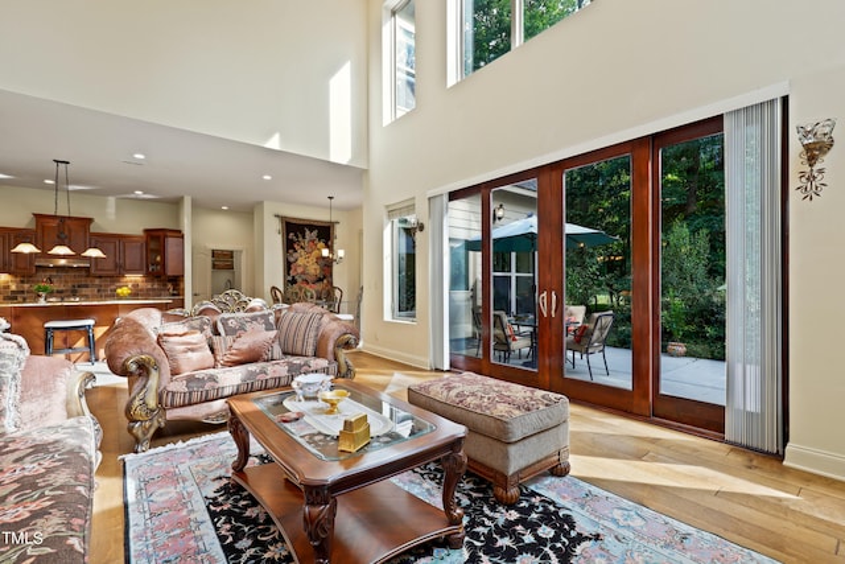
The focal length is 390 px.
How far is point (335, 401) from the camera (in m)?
2.01
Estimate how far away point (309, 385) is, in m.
2.29
